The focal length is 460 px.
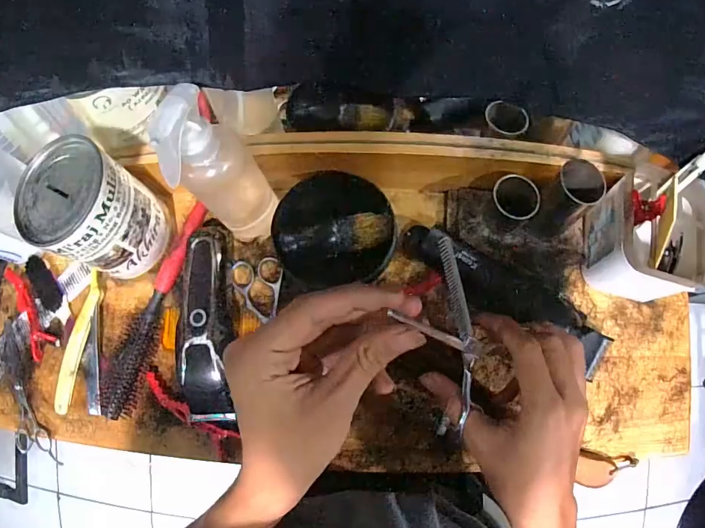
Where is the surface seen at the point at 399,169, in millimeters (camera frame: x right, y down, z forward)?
(42, -87, 413)

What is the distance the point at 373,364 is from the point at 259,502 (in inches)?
3.99

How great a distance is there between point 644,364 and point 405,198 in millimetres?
276

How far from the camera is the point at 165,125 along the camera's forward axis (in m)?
0.228

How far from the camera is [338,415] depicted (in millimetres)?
216

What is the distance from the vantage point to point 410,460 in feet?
1.175

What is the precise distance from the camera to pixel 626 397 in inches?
14.10

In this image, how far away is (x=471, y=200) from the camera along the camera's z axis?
1.291 feet

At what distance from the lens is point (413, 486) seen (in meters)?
0.341

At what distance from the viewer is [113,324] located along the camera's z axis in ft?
1.303

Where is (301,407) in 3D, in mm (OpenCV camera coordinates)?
(-24, 67, 208)

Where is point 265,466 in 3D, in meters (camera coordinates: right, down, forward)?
(-0.045, 0.101, 0.213)

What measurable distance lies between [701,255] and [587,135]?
5.88 inches

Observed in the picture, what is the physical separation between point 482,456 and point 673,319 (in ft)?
0.900

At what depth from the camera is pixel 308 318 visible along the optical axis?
0.694 feet

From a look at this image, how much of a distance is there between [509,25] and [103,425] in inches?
20.77

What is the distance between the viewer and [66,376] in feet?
1.226

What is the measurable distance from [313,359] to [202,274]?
0.167 m
